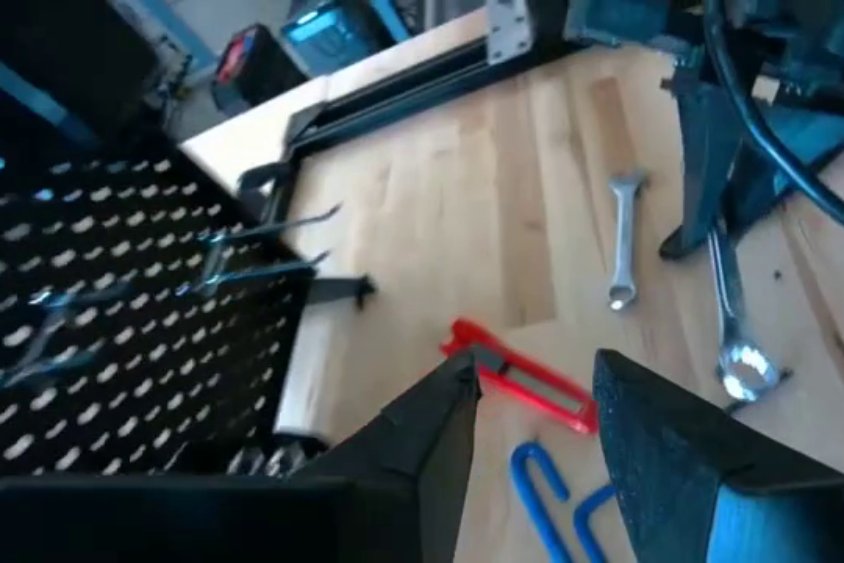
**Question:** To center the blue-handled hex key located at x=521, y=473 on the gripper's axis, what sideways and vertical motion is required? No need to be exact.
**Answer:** Right 0.01 meters, then down 0.18 meters.

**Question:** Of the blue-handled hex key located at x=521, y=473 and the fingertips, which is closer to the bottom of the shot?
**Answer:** The blue-handled hex key located at x=521, y=473.

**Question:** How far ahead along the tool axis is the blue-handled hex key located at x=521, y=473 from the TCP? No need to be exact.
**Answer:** 0.18 meters.

